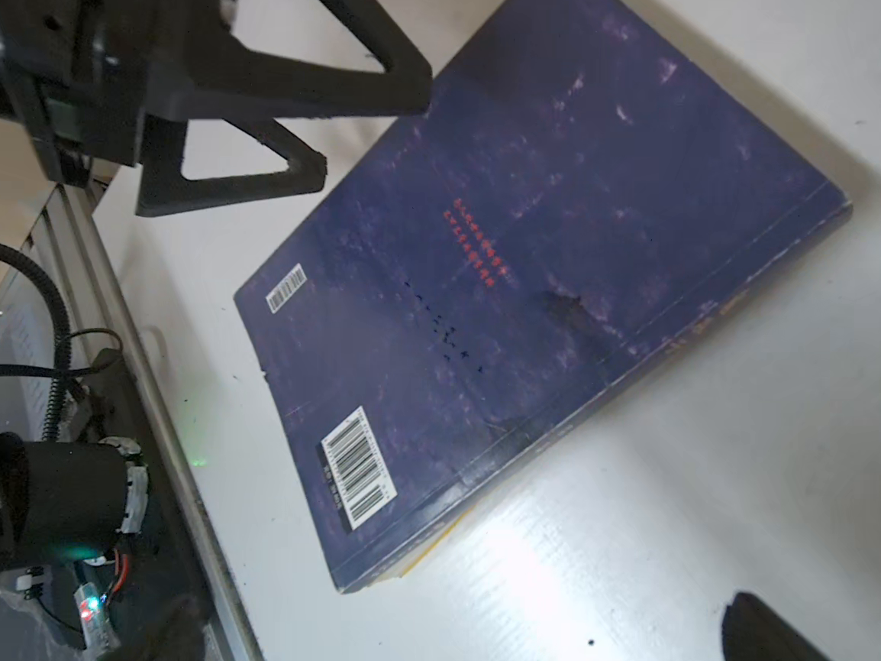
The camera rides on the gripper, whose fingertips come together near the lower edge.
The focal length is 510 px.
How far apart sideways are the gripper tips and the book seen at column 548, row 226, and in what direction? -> Roughly 0.033 meters right for the book.
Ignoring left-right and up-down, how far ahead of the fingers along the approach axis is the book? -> I'd say 0.115 meters.
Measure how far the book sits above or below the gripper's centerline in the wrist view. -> Looks like 0.040 meters up.
